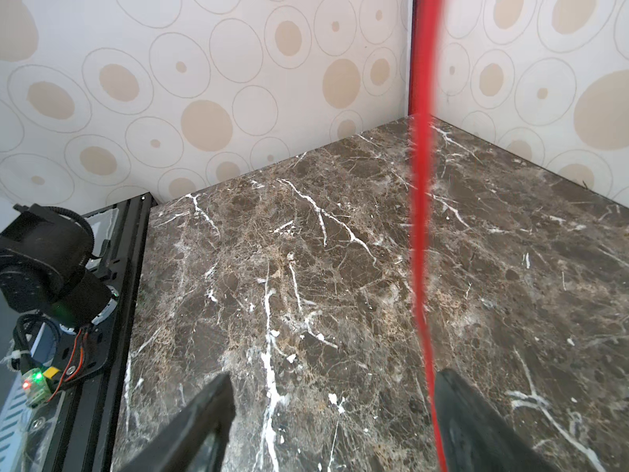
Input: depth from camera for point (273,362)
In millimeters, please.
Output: 309 mm
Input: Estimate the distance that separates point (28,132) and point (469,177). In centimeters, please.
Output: 80.7 cm
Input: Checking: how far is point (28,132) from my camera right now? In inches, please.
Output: 20.5 in
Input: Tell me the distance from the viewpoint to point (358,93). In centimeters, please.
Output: 68.3 cm
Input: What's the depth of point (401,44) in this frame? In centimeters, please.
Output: 65.1 cm
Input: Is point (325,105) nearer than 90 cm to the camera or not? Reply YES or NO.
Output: YES
